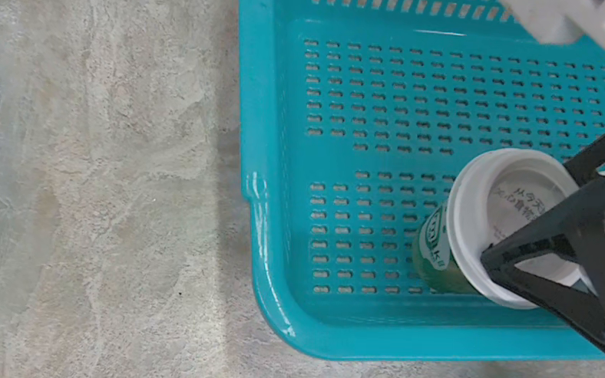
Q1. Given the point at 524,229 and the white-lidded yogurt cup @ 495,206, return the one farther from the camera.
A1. white-lidded yogurt cup @ 495,206

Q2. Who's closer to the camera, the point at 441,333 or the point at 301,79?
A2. point at 441,333

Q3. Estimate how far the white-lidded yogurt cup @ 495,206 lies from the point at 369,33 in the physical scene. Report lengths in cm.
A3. 16.6

